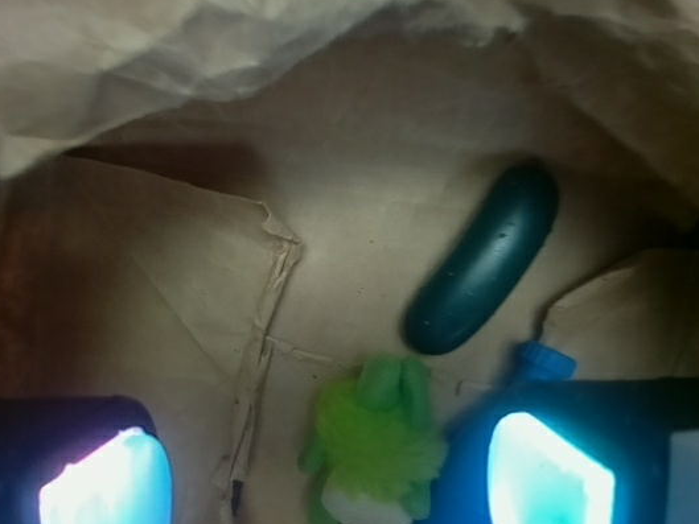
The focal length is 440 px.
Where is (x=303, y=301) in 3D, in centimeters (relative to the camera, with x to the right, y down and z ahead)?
(-1.7, 1.5, 16.0)

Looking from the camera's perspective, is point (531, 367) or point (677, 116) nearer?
point (677, 116)

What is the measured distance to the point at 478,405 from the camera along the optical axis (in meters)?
0.166

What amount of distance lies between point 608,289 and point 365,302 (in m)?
0.084

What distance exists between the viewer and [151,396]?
15.6 cm

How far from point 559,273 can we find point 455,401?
61 mm

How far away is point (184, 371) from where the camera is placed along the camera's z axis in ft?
0.513

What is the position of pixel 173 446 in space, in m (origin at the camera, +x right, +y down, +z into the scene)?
(-0.066, 0.070, 0.156)

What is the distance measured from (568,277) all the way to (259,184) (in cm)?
11.8

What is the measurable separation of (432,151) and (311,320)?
0.073 meters

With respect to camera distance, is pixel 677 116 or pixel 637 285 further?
pixel 637 285

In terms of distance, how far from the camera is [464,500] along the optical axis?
0.140m

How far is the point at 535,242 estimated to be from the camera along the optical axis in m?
0.144

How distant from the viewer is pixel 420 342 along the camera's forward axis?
148 millimetres

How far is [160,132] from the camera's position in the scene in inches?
5.79

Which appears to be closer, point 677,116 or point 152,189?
point 677,116

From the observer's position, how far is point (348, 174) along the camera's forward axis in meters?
0.157

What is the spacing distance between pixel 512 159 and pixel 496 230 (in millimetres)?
28

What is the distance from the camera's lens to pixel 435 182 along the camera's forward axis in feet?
0.517

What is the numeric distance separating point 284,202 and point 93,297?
0.264 ft

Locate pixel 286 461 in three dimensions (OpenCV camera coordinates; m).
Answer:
(-0.024, 0.076, 0.161)
